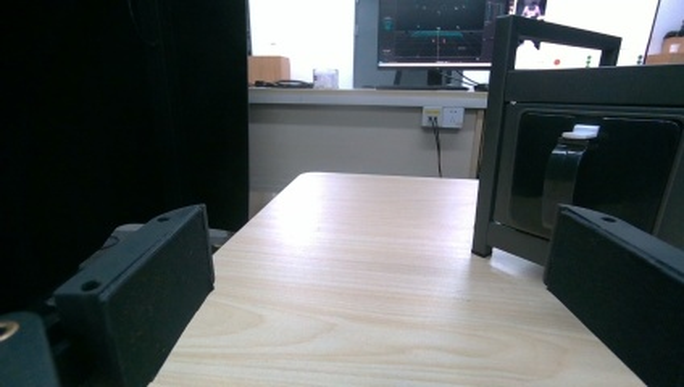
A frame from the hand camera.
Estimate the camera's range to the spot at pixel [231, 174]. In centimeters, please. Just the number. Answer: 143.7
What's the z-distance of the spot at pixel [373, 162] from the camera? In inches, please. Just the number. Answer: 65.2
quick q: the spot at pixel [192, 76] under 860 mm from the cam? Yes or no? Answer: No
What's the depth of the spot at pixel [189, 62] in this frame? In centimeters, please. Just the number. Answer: 134.2
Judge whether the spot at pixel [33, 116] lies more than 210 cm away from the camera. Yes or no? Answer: No
